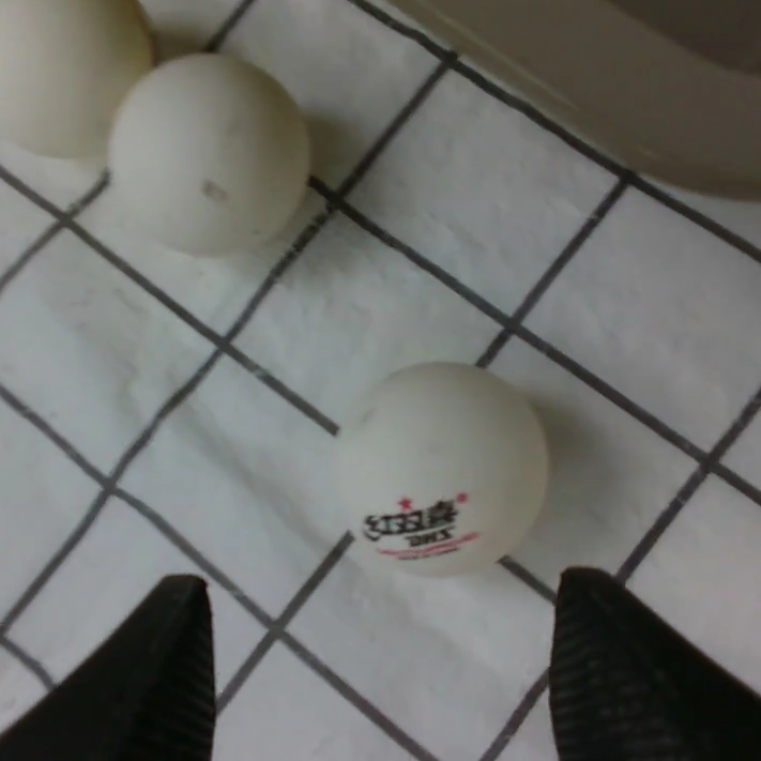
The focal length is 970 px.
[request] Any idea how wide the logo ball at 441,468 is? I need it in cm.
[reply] 3.9
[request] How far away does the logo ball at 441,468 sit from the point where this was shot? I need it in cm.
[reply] 16.5
